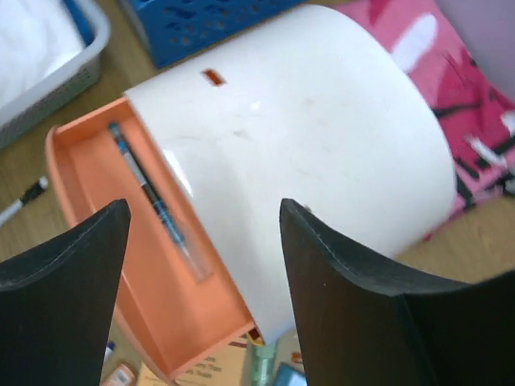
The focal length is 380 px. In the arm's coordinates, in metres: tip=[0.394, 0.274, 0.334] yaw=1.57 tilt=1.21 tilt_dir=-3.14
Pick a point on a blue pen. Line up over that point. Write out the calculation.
Blue pen: at (195, 264)
Spot straight below the gripper: (209, 232)
Gap right in the image ≈ -0.012 m
Gap up in the image ≈ -0.013 m
Image right, in the arm's axes = (cos(yaw), sin(yaw)) = (cos(1.57), sin(1.57)) = (0.001, 1.000)
Image up, in the arm's axes = (-sin(yaw), cos(yaw)) = (-1.000, 0.001)
Move = gap right × image right + gap up × image up = -0.012 × (0.001, 1.000) + (-0.013) × (-1.000, 0.001) = (0.013, -0.012) m
Target = tip + move = (0.394, 0.274) + (0.013, -0.012) = (0.407, 0.262) m
Length of the move = √(0.013² + (-0.012)²) = 0.018 m
Lined up before moving (within 0.02 m)? 0.018 < 0.02, so yes
